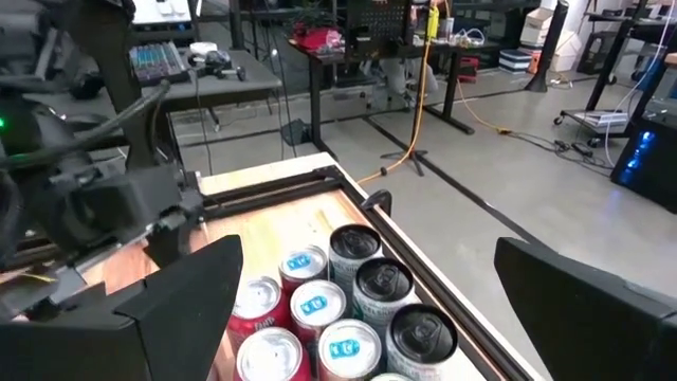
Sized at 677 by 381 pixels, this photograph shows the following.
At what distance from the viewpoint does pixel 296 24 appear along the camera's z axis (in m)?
2.707

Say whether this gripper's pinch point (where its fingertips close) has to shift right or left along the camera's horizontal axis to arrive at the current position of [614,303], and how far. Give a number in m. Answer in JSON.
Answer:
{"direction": "right", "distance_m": 0.042}

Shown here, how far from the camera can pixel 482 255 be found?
6.167 feet

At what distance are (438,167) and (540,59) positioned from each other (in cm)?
288.8

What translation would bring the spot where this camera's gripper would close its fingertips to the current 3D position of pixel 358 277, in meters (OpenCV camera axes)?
(0.002, 0.063, 0.209)

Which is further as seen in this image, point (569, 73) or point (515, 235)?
point (569, 73)

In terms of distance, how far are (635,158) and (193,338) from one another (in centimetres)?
318.9

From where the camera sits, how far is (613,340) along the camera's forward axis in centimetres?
6.6

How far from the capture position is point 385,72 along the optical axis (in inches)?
133.26

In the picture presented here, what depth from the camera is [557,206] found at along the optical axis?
2.277 metres

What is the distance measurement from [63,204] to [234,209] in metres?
0.475

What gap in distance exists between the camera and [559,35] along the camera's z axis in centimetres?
419.7

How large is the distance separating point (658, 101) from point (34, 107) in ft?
11.251

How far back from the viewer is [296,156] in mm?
2717

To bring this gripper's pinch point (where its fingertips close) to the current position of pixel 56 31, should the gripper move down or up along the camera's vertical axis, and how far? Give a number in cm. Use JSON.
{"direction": "up", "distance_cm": 14.3}

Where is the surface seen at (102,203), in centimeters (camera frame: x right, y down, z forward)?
(-18.0, 1.0, 25.1)

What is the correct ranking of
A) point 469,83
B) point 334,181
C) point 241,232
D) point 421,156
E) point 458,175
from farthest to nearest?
point 469,83 → point 421,156 → point 458,175 → point 334,181 → point 241,232

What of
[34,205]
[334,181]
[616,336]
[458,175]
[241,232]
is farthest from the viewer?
[458,175]

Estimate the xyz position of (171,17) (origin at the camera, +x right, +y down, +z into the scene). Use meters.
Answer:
(-1.330, -1.325, 2.595)

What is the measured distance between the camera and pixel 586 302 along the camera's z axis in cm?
7.2

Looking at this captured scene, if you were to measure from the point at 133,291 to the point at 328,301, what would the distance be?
267 mm

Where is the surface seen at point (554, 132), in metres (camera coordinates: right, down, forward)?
(2.029, -0.556, 3.283)

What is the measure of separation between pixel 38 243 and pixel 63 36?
1.733 ft

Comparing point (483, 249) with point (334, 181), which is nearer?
point (334, 181)

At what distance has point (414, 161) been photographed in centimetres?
274.4

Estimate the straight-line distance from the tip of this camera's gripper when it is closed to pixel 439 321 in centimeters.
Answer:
20.3
